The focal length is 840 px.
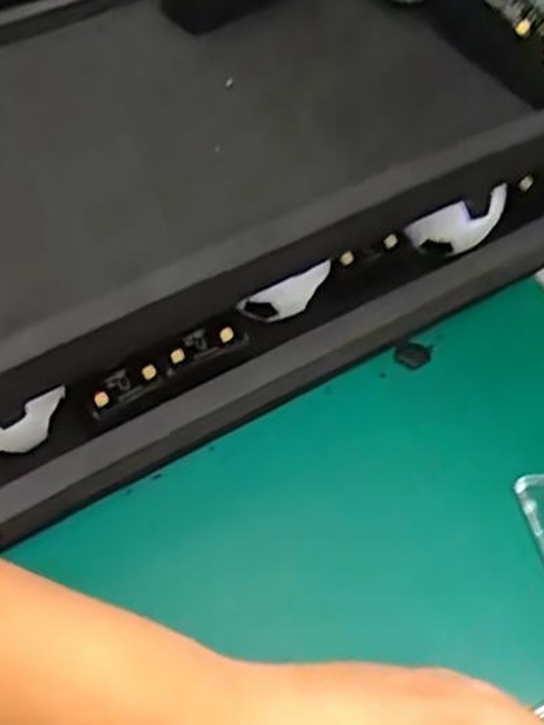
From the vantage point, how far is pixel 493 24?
1.581 feet

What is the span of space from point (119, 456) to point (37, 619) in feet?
0.39

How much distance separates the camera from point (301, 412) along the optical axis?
1.462ft

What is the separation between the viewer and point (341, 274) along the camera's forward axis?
0.46 m

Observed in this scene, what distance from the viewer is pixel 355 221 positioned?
402 mm

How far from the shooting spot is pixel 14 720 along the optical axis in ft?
0.88

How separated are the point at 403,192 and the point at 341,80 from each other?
4.60 inches

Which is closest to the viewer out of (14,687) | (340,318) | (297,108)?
(14,687)

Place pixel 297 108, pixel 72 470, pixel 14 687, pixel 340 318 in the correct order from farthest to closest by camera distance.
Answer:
pixel 297 108
pixel 340 318
pixel 72 470
pixel 14 687

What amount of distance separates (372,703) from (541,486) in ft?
0.54

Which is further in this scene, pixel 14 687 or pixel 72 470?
pixel 72 470

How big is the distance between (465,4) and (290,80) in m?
0.11

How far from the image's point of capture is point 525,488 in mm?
399

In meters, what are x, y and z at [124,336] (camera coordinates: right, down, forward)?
(-0.065, -0.011, 0.366)

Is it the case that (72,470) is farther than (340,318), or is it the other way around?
(340,318)

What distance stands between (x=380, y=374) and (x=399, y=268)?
6.1cm

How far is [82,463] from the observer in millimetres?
398

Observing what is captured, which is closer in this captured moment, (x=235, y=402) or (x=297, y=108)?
(x=235, y=402)

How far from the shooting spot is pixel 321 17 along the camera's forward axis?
0.53 metres

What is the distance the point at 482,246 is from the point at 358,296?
81mm

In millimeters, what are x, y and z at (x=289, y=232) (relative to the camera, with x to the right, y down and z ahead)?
(8, -59, 390)

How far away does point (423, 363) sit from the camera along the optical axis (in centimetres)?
46.1

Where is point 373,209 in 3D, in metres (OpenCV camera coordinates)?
(0.048, -0.072, 0.404)
